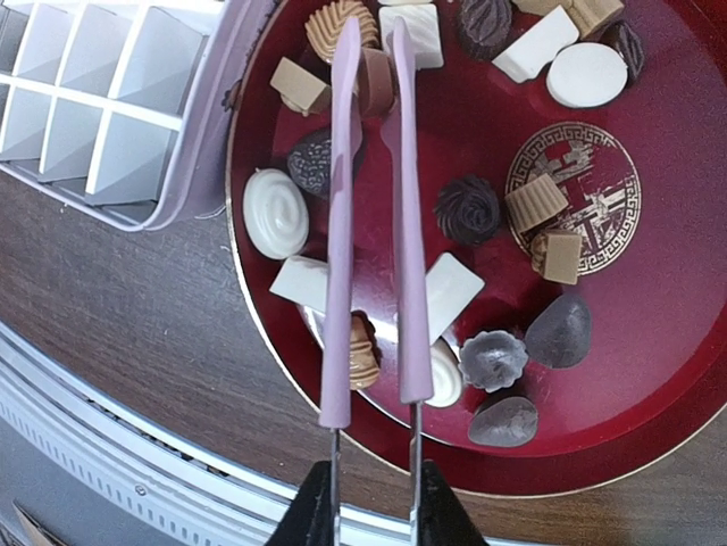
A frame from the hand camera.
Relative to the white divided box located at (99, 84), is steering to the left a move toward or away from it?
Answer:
toward
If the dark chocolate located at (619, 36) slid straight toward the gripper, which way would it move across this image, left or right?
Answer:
left
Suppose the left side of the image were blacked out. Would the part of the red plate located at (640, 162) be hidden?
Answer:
no
